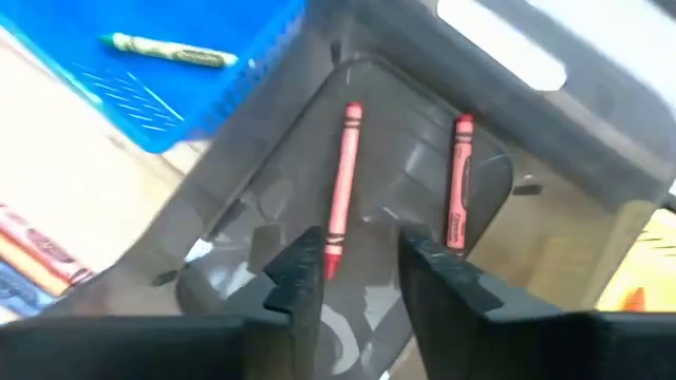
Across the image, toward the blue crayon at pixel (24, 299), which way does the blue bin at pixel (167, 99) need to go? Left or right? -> left
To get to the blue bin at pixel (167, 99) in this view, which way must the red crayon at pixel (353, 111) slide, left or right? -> left
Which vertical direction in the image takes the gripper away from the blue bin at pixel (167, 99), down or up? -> down
